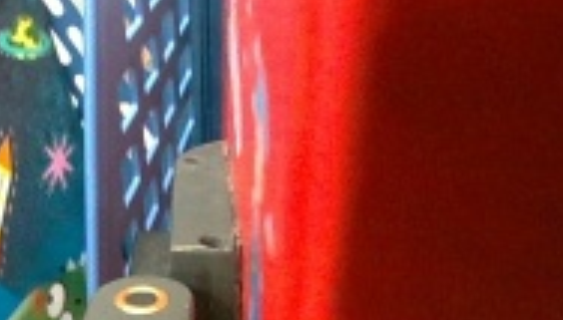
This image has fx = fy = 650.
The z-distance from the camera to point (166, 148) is 7.1 inches.
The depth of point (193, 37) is 7.9 inches.
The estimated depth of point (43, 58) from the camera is 8.5 inches.
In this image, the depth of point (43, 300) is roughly 8.5 inches.
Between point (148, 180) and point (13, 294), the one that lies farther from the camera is point (13, 294).
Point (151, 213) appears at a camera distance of 6.8 inches.
